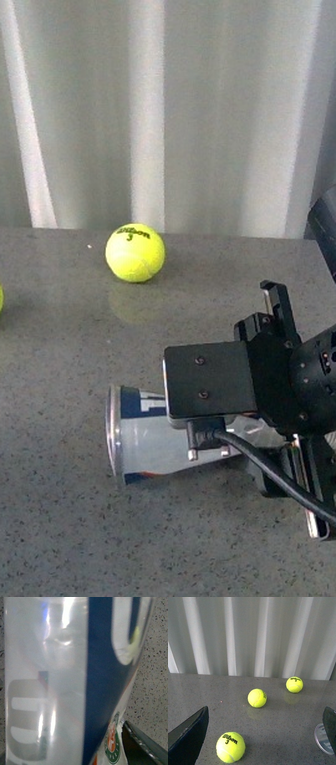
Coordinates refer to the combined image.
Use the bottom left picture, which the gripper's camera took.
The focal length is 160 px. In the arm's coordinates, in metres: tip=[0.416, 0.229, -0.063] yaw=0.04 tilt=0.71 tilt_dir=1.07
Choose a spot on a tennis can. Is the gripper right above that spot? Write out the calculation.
Tennis can: pixel (58, 682)
Spot straight below the gripper: (62, 719)
Error right in the picture ≈ -0.026 m
Error up in the picture ≈ 0.021 m
Picture right, in the arm's axes = (cos(yaw), sin(yaw)) = (cos(0.04), sin(0.04)) = (0.999, 0.040)
Picture up, in the arm's axes = (-sin(yaw), cos(yaw)) = (-0.040, 0.999)
Move = error right · picture right + error up · picture up = -0.026 · (0.999, 0.040) + 0.021 · (-0.040, 0.999) = (-0.027, 0.020) m
Target = tip + move = (0.416, 0.229) + (-0.027, 0.020) = (0.389, 0.249) m
Distance to move = √((-0.027)² + 0.020²) = 0.034 m
Lined up (within 0.02 m)? 0.034 ≥ 0.02, so no
